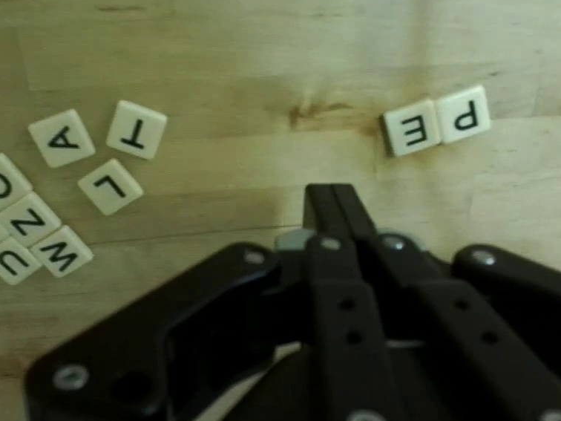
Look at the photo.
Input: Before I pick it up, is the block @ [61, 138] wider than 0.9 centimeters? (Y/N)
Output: Y
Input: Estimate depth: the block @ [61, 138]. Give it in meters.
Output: 0.203 meters
